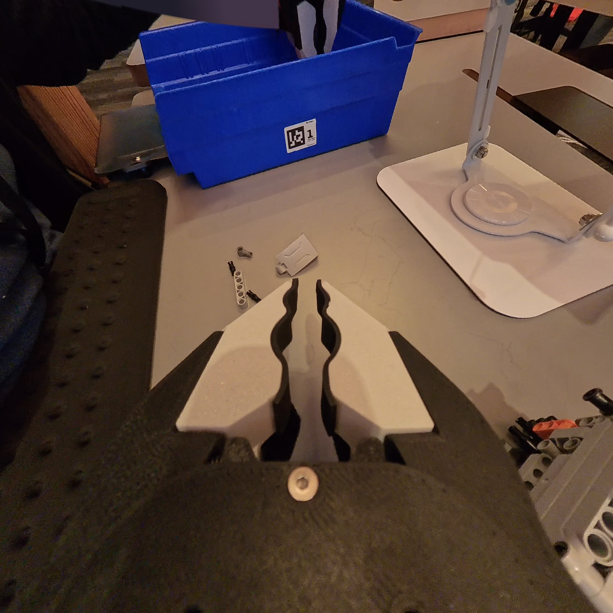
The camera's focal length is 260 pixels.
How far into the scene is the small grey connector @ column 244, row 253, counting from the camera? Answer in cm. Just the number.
25.5
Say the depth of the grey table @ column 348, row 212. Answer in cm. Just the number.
28.4
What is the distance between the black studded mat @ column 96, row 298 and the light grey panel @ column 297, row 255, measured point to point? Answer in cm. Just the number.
17.6
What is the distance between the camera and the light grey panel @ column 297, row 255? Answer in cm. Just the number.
23.8
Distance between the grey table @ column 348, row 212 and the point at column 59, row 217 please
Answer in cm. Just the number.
35.6
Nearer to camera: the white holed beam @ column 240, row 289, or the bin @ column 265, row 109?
white holed beam
